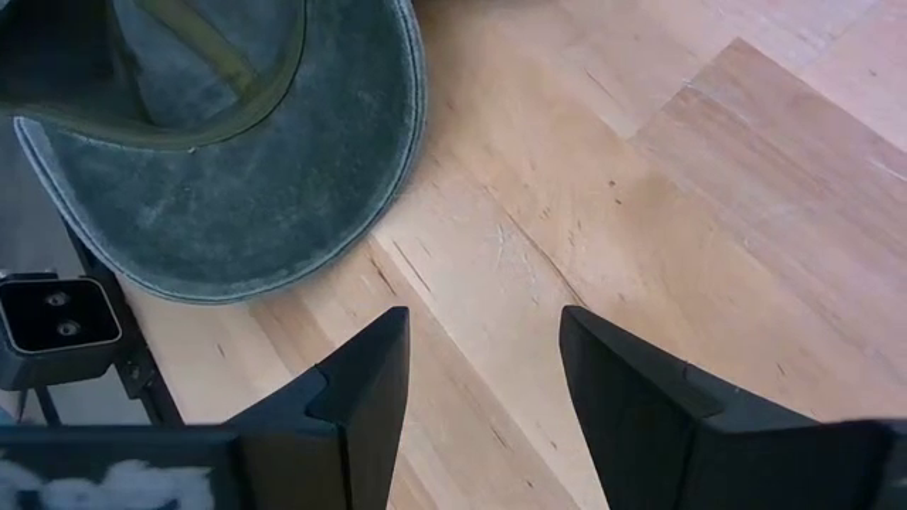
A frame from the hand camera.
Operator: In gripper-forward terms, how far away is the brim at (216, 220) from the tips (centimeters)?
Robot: 8.8 cm
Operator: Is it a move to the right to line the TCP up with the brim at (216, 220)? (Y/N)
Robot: N
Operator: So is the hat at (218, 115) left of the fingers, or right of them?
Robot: left
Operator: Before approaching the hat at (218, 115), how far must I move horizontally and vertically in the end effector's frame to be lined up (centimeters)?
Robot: 12.2 cm left, 4.1 cm up
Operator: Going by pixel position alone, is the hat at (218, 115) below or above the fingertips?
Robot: above
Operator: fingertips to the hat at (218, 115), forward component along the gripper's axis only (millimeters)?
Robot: 133 mm
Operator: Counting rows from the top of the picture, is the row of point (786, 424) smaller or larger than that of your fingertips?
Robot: larger
